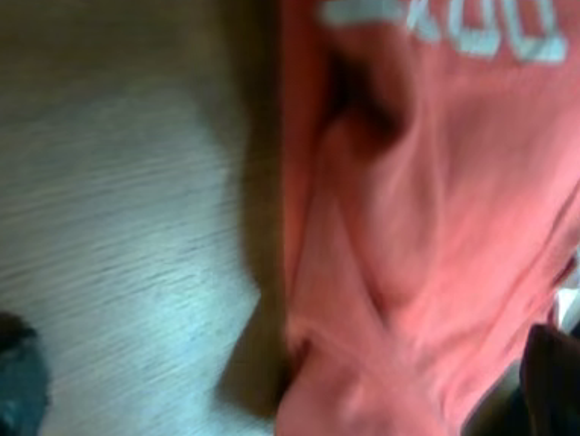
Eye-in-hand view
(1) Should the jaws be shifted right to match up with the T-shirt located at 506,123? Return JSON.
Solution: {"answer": true}
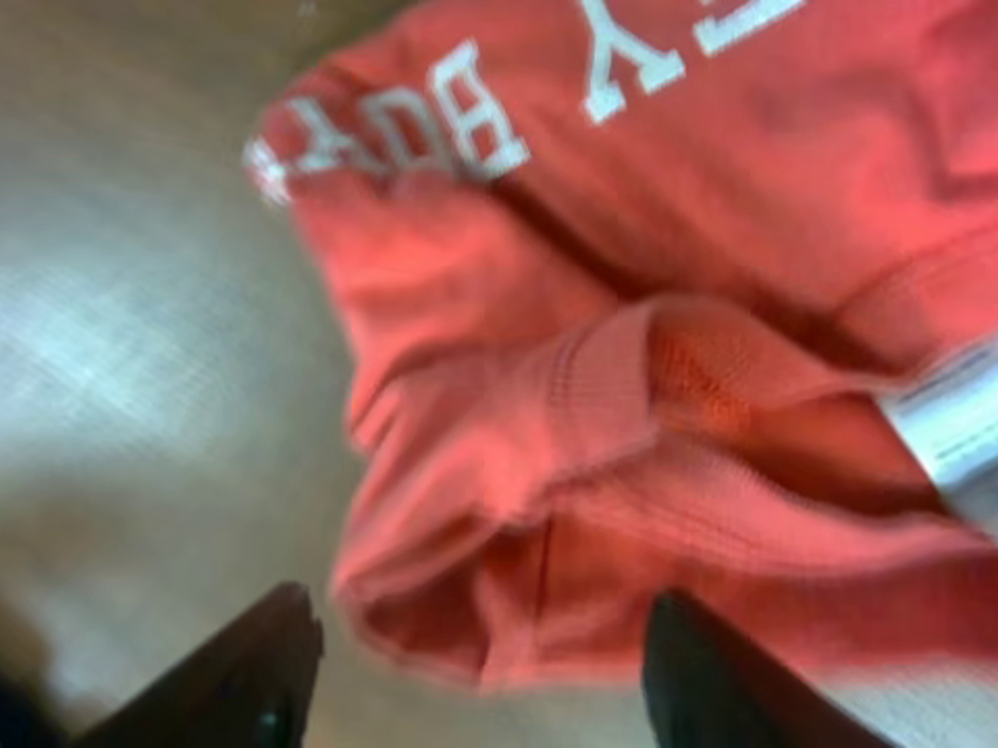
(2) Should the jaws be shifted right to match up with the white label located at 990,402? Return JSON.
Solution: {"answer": true}
